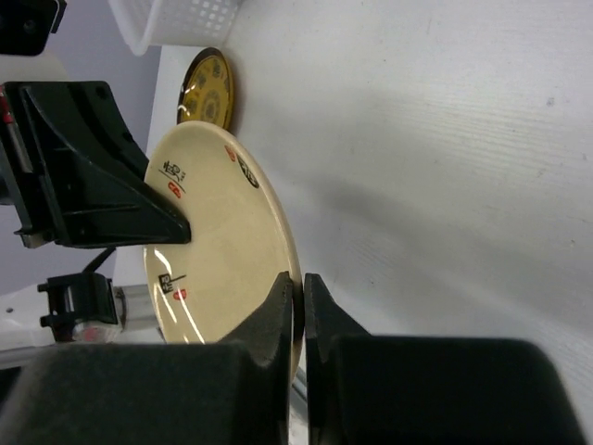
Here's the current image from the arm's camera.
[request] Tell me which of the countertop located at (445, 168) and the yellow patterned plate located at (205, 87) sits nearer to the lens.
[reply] The countertop is nearer the lens.
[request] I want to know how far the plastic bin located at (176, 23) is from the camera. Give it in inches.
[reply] I'd estimate 15.4 inches.
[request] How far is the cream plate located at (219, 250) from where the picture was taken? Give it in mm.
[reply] I'd say 208 millimetres.
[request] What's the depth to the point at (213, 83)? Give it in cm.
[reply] Roughly 47.3 centimetres.
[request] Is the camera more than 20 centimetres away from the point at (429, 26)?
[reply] Yes.
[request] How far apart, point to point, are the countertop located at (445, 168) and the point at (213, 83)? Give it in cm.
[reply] That's roughly 34.5 centimetres.
